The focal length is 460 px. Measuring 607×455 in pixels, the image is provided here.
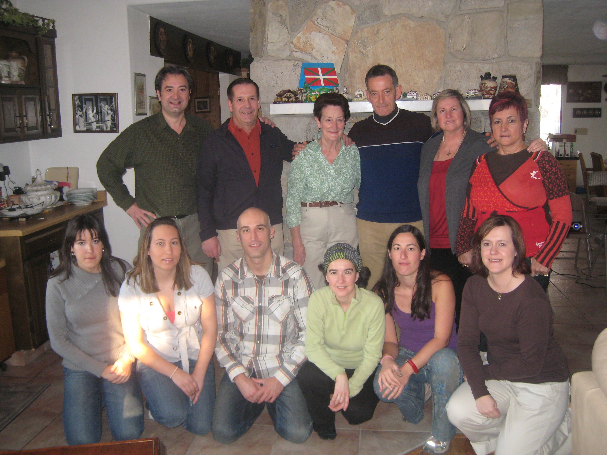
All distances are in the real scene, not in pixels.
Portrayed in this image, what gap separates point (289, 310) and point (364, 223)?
26.5 inches

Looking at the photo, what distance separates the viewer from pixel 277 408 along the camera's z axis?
2.01 meters

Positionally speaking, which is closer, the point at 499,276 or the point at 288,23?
the point at 499,276

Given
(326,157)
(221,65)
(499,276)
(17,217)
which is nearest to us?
(499,276)

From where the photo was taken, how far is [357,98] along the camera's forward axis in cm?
283

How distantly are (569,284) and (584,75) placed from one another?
6730 mm

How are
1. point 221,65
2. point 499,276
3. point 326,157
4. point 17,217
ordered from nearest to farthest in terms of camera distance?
point 499,276, point 326,157, point 17,217, point 221,65

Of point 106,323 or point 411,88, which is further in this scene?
point 411,88

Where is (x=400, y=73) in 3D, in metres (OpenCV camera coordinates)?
(0.62, -0.99, 2.97)

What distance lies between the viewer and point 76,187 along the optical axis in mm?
3723

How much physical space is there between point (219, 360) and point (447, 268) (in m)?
1.16

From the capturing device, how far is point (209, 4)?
3.50 metres

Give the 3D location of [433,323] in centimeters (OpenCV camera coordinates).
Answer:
(56, 42, 201)

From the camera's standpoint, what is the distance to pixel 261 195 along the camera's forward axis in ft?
7.98

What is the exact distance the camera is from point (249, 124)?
2.41 meters

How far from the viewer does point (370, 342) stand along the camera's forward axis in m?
1.94

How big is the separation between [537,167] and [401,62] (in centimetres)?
134

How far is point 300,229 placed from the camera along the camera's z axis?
7.99ft

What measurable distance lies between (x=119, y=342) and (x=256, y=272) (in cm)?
69

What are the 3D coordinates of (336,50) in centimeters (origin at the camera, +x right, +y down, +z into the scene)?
(22, -116, 304)

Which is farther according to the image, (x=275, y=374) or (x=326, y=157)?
(x=326, y=157)

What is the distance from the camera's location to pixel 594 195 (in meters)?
6.43

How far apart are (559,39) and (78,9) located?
5604 millimetres
